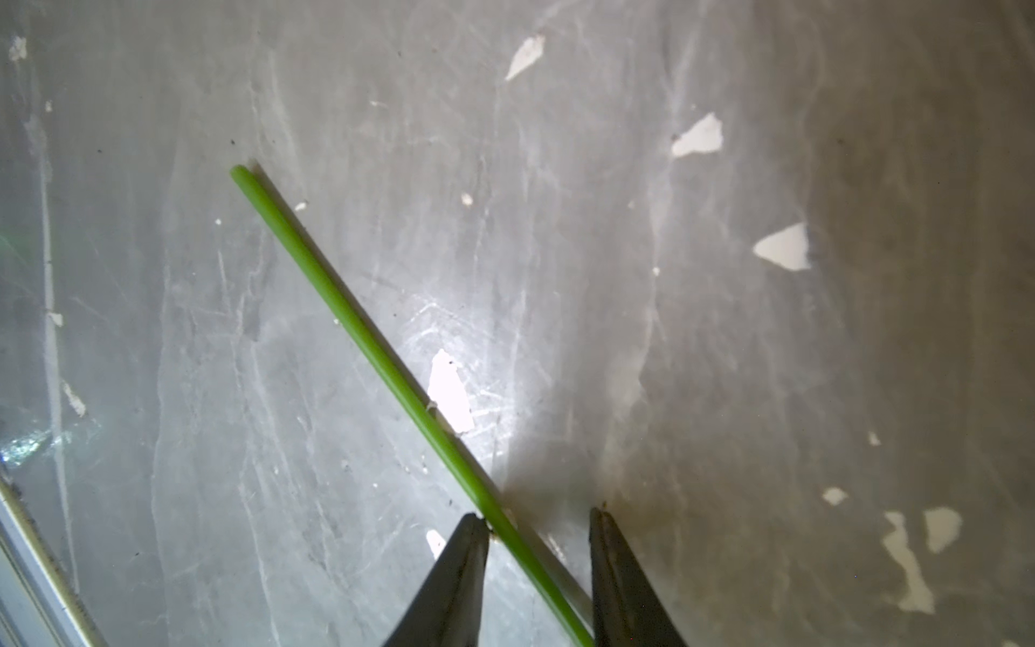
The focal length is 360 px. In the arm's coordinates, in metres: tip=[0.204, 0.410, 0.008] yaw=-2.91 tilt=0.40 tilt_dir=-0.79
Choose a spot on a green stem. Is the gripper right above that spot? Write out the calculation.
Green stem: pixel (436, 436)
Going straight down, the gripper lands at: (532, 526)
Offset right in the image ≈ -0.027 m
Offset up in the image ≈ 0.022 m
Image right, in the arm's axes = (cos(yaw), sin(yaw)) = (cos(-2.91), sin(-2.91)) = (-0.973, -0.230)
Image up, in the arm's axes = (-sin(yaw), cos(yaw)) = (0.230, -0.973)
Move = offset right × image right + offset up × image up = -0.027 × (-0.973, -0.230) + 0.022 × (0.230, -0.973) = (0.031, -0.015) m
New position = tip + move = (0.204, 0.410) + (0.031, -0.015) = (0.235, 0.395) m
Length of the move = √(0.031² + (-0.015)²) = 0.034 m
Lined up (within 0.02 m)? 0.034 ≥ 0.02, so no
